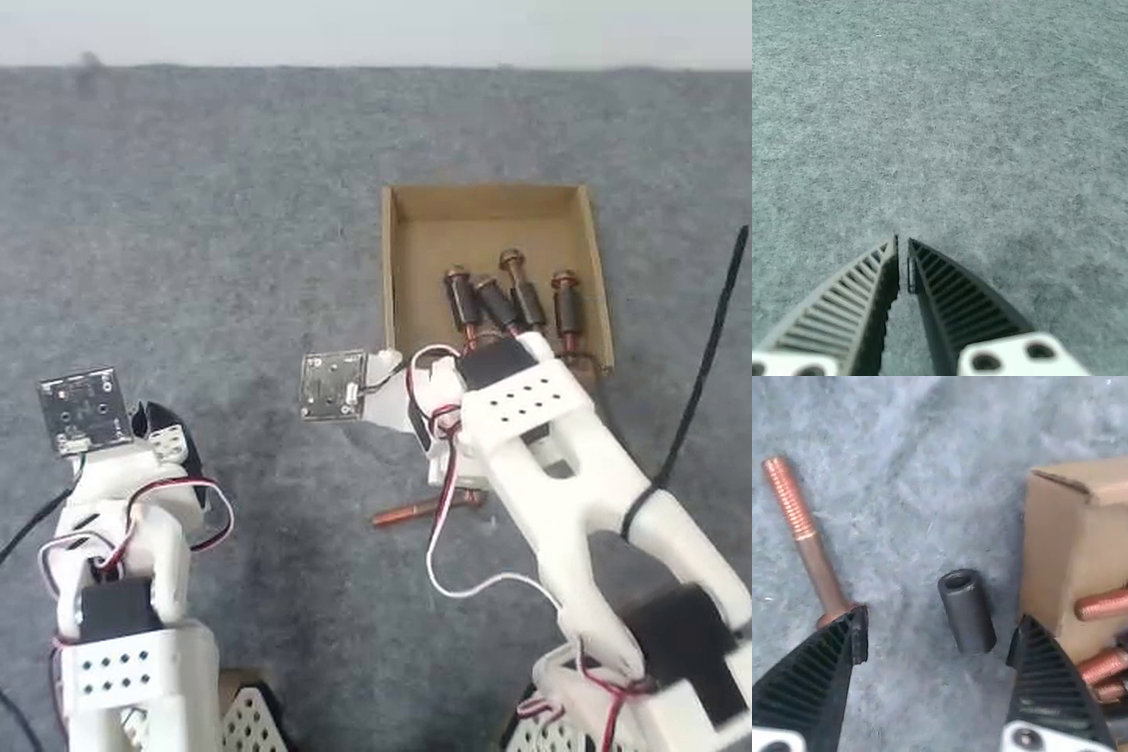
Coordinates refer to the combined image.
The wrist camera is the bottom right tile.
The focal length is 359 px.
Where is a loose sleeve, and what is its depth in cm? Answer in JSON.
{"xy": [967, 613], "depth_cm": 15.3}
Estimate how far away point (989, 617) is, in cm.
16.2
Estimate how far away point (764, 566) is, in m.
0.152
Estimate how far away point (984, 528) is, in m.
0.158
